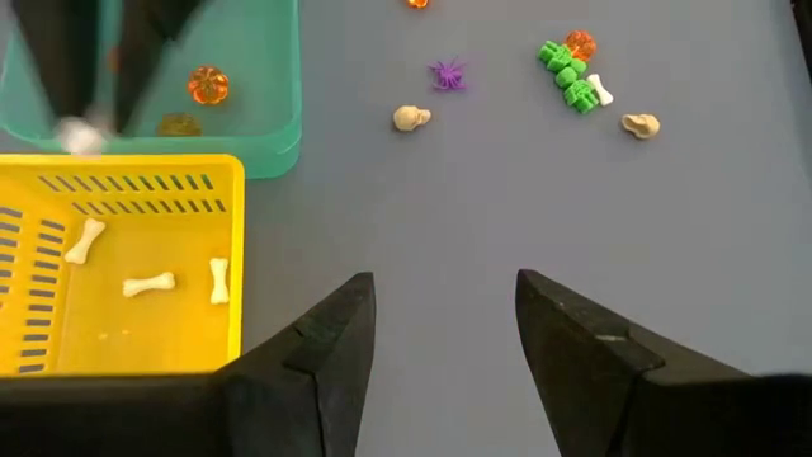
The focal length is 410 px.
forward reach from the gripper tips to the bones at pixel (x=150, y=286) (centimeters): 9.7
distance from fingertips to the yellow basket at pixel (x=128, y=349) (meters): 0.191
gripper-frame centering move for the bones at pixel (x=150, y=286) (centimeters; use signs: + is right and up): [-14.6, -5.0]
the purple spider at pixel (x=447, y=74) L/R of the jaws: right
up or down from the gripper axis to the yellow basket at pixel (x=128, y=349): down
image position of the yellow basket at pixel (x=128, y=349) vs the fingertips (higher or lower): lower
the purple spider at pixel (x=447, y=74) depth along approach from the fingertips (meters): 0.208
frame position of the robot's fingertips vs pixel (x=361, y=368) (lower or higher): higher
